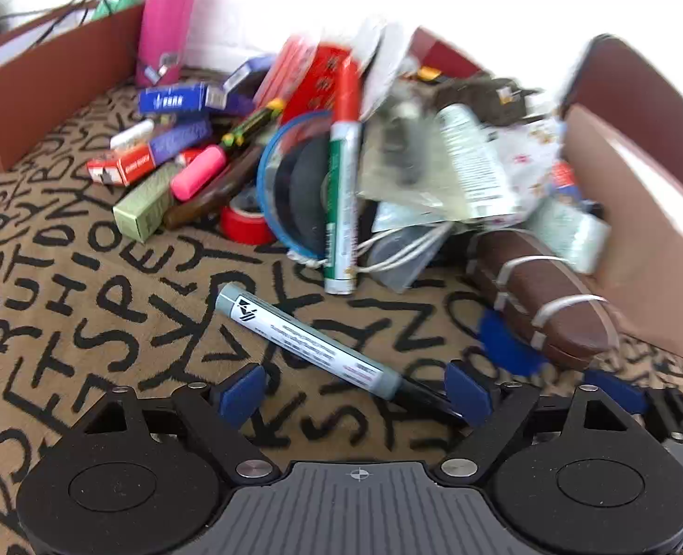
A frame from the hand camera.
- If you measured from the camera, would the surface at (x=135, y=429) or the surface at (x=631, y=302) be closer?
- the surface at (x=135, y=429)
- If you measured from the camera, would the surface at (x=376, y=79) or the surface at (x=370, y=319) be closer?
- the surface at (x=376, y=79)
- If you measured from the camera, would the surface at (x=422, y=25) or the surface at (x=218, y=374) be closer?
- the surface at (x=218, y=374)
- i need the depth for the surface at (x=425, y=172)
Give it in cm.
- ~17.0cm
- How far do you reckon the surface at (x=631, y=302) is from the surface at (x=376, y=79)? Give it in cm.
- ~27.1cm
